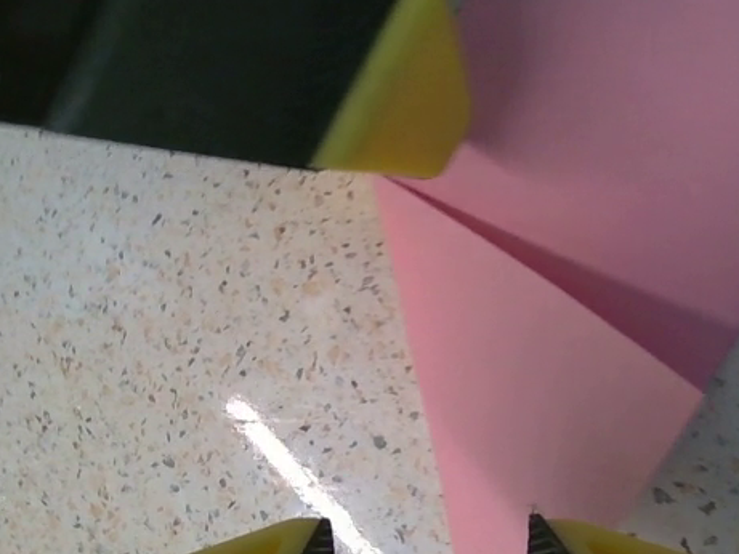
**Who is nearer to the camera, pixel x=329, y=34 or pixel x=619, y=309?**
Pixel x=329, y=34

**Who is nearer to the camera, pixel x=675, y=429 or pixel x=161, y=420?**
Pixel x=675, y=429

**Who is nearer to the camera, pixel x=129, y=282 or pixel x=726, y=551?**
Pixel x=726, y=551

